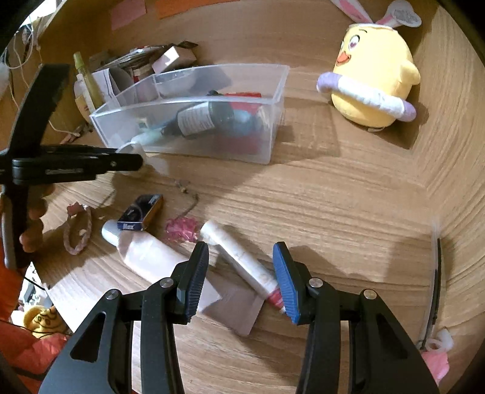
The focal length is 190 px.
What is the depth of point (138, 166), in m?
0.185
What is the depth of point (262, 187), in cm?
17.2
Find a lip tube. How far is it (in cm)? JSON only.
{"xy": [248, 267], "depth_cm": 11.5}
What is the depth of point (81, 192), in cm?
20.1
